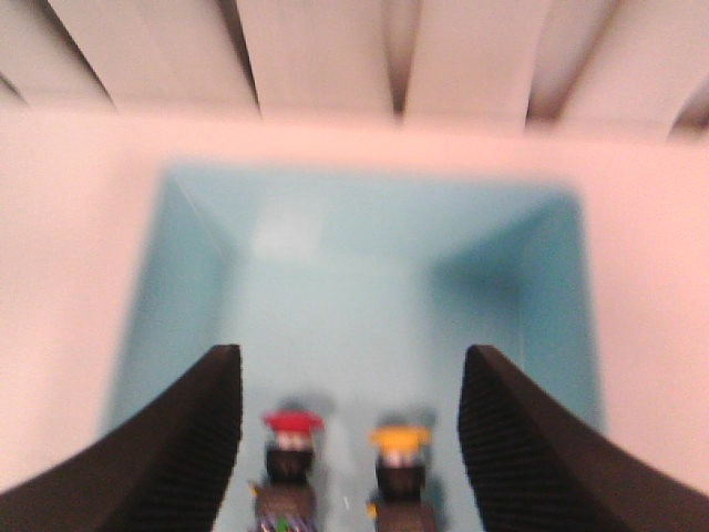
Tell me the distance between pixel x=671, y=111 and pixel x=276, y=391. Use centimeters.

34.5 centimeters

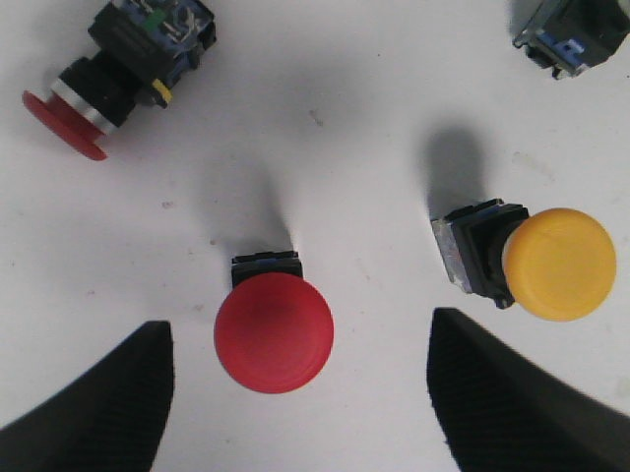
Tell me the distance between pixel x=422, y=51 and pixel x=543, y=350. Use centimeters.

16.1 centimeters

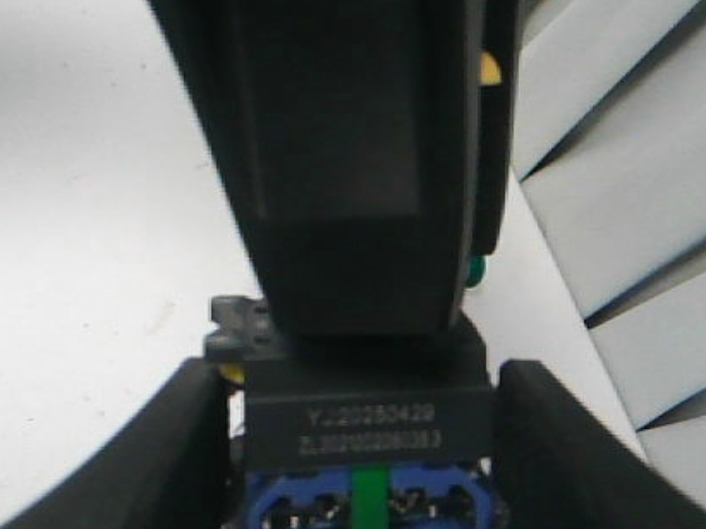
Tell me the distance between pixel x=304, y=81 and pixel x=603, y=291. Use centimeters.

56.9 centimeters

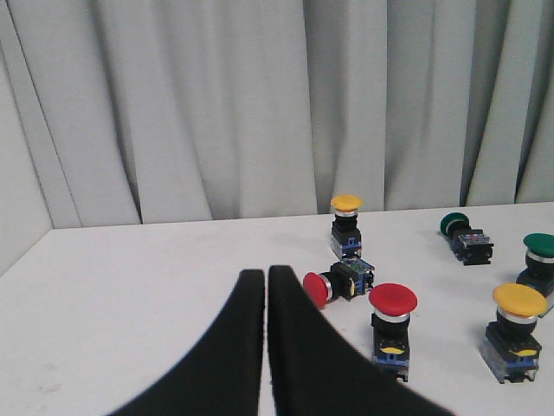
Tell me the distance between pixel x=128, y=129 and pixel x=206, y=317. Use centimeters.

32.5 centimeters

